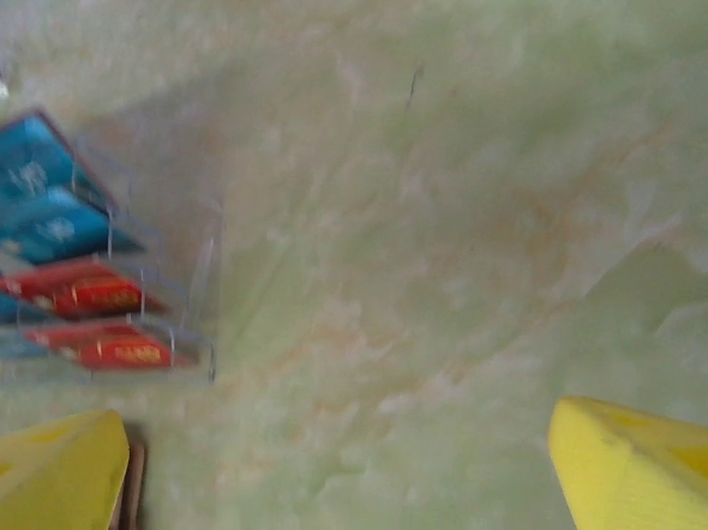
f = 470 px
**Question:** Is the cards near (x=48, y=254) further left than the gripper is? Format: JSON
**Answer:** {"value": true}

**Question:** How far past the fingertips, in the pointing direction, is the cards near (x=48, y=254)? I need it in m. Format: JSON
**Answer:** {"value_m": 0.151}

